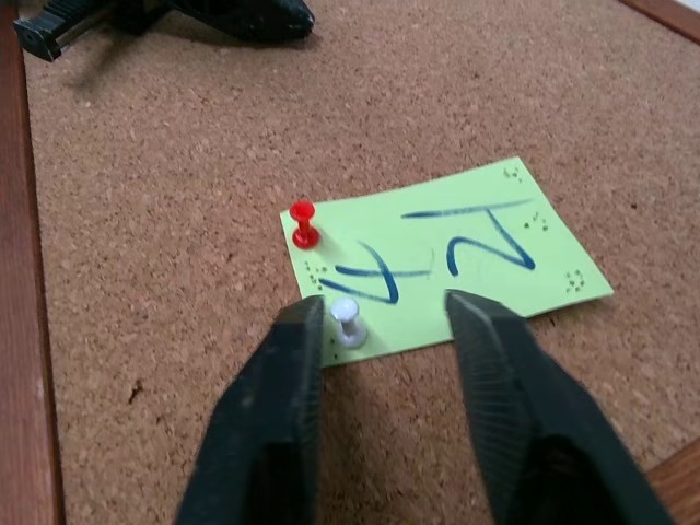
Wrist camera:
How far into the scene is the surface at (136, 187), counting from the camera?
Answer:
About 13.9 centimeters from the camera.
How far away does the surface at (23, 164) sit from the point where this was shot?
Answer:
Close to 14.3 centimeters.
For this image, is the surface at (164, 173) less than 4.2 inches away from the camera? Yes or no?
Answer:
no
